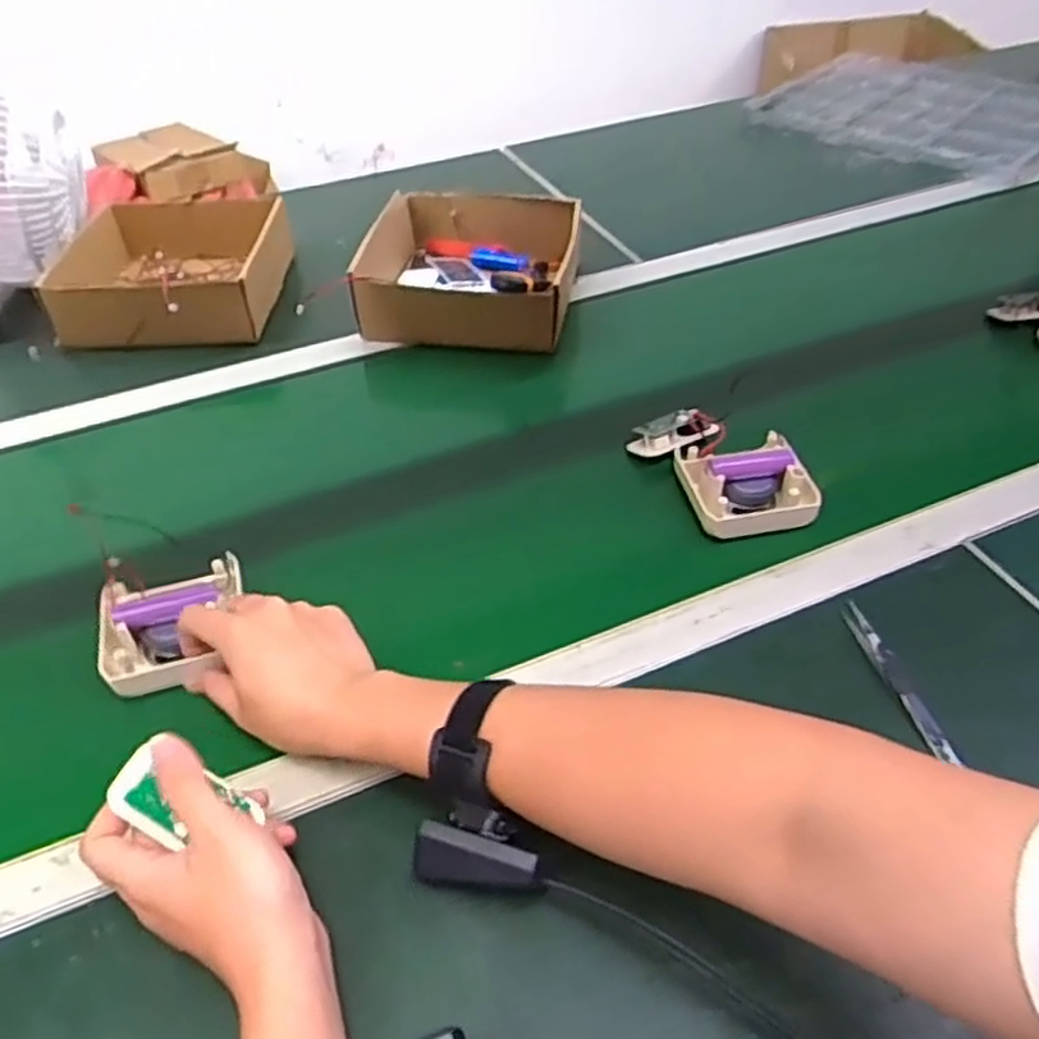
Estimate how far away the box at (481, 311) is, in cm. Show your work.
Edge pixels: (347, 271), (577, 271)
True size ≈ 24.2 cm
Apparent size = 577 - 347 = 230 px
Focal length ≈ 850 px
Distance = focal length × true size / apparent size = 850 × 24.2 / 230 = 89.4 cm
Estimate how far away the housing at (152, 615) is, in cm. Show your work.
Edge pixels: (231, 553), (112, 691)
True size ≈ 12.2 cm
Apparent size = √((231 - 112)² + (691 - 553)²) = 182 px
Distance = focal length × true size / apparent size = 850 × 12.2 / 182 = 57.0 cm
